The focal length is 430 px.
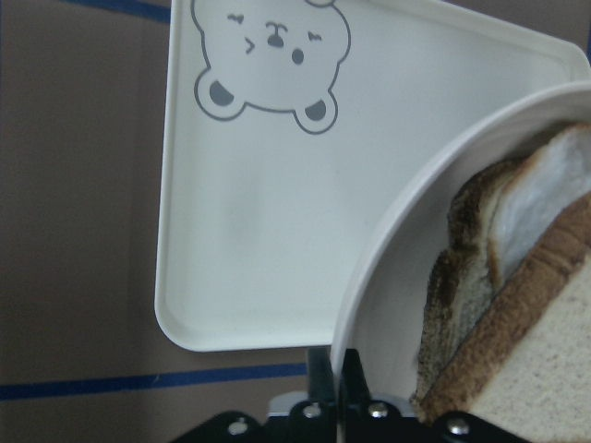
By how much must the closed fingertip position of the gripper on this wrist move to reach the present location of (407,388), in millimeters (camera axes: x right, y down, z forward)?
(31, 8, 10)

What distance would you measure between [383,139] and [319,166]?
0.191 ft

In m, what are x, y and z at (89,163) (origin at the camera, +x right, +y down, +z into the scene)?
(-0.130, -0.037, 0.267)

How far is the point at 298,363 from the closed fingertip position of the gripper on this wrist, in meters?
0.18

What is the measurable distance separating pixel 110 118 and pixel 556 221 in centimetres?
24.8

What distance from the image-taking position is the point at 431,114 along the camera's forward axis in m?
0.35

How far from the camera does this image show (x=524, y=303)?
0.13 meters

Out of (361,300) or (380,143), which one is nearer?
(361,300)

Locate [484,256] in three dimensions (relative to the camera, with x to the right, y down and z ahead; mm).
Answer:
(64, 11, 147)

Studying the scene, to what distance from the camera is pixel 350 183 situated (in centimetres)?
33.1

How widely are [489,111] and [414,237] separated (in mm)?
270

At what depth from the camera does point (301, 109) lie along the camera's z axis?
311 mm

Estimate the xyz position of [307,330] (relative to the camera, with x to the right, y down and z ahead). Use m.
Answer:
(0.007, 0.083, 0.329)

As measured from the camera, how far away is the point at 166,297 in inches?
11.40

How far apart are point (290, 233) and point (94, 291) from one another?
137mm

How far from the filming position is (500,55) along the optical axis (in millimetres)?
367

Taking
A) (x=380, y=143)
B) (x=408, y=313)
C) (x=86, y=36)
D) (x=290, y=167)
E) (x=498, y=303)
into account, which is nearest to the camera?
(x=498, y=303)

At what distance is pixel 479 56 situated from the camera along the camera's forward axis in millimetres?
360

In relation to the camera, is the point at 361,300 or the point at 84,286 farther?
the point at 84,286

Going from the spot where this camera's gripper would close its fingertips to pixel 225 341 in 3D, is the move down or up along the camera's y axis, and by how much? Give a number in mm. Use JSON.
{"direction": "down", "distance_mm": 26}

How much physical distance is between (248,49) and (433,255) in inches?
8.06

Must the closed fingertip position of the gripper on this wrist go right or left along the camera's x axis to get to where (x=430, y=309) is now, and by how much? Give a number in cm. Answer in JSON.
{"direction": "right", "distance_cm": 3.7}

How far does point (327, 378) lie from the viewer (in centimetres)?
13.4

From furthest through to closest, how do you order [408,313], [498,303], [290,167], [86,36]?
[290,167], [86,36], [408,313], [498,303]

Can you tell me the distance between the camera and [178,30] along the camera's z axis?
275mm

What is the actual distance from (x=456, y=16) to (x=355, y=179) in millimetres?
157
